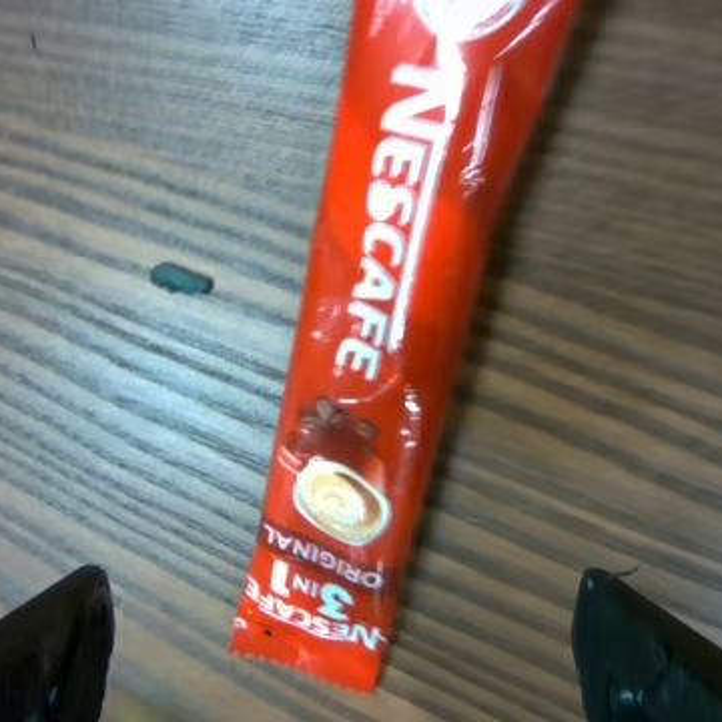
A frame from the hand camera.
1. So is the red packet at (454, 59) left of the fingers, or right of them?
Right.
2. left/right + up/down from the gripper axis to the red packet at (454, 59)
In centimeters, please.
Right: 1.5 centimeters; up: 7.2 centimeters.
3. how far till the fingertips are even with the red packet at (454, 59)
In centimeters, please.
Approximately 2.3 centimeters.
